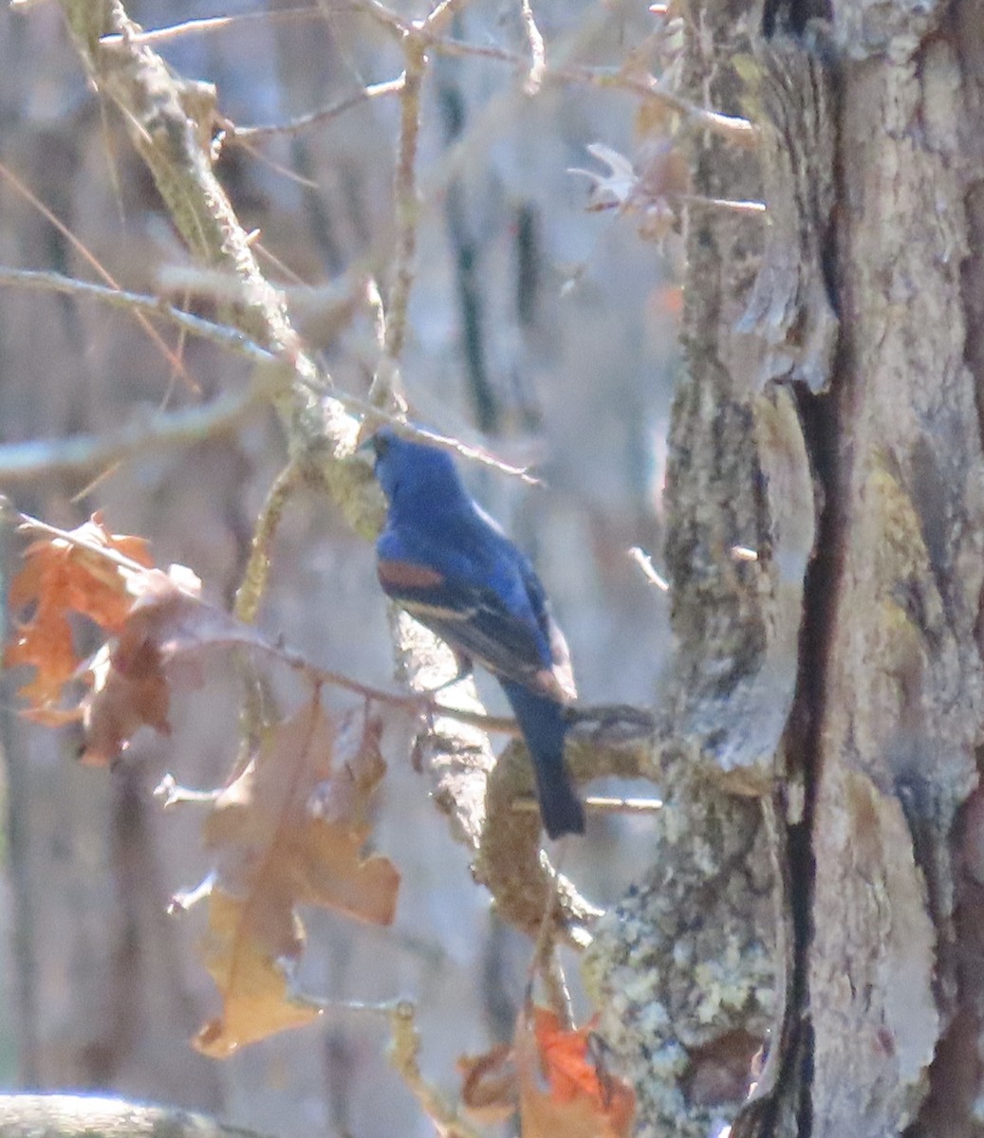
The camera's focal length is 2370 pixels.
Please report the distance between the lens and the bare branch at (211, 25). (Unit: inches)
29.6 in
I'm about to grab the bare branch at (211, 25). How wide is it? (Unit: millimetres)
4 mm
